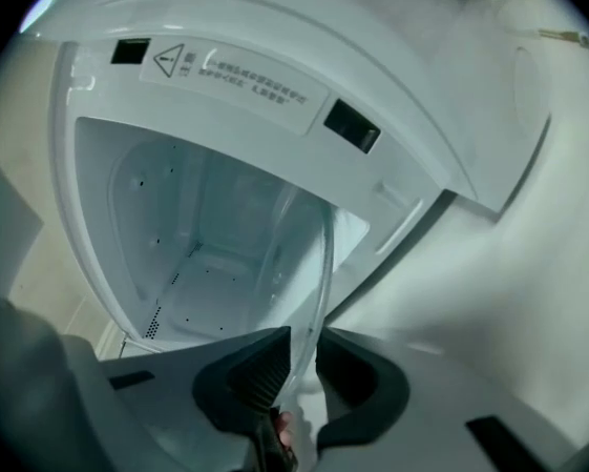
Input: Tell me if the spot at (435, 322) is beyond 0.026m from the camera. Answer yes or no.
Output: Yes
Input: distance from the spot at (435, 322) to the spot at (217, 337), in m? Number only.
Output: 0.306
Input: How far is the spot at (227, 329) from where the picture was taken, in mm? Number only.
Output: 257
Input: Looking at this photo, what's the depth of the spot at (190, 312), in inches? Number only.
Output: 9.8
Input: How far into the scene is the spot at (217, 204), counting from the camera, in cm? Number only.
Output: 31.5
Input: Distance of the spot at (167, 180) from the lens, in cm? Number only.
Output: 20.0
